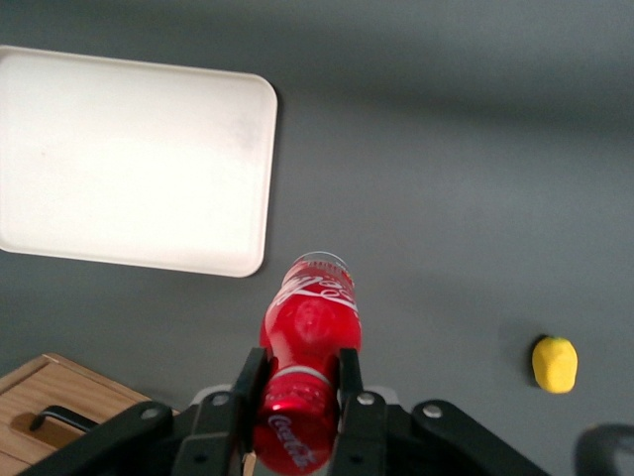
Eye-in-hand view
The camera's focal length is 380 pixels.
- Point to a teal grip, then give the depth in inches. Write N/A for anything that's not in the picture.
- N/A
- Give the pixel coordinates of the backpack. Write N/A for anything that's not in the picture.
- N/A
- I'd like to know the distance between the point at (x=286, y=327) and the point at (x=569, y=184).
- Going straight from the point at (x=286, y=327) to the point at (x=569, y=184) covers 20.7 inches.
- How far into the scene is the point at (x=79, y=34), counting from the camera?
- In this image, the depth of the point at (x=79, y=34) is roughly 19.4 inches.
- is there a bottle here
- yes
